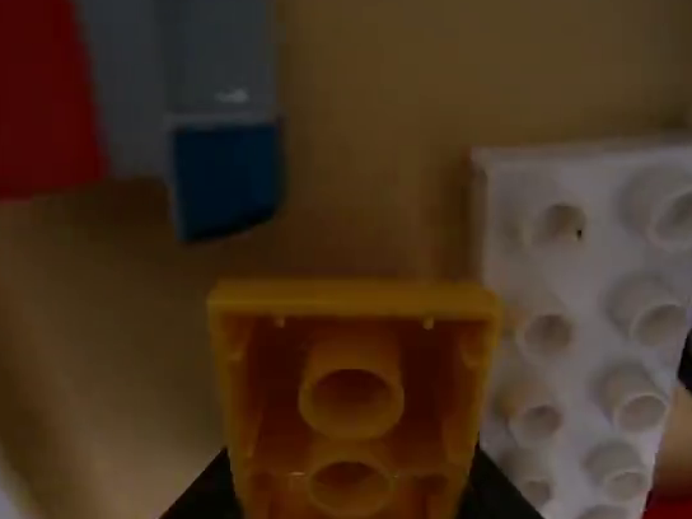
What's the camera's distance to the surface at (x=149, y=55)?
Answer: approx. 0.053 m
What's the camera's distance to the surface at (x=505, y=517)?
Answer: approx. 0.060 m
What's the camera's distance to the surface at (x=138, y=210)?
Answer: approx. 0.074 m
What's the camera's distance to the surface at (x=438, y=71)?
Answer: approx. 0.068 m
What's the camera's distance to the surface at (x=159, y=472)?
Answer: approx. 0.097 m
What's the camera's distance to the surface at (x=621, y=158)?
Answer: approx. 0.066 m
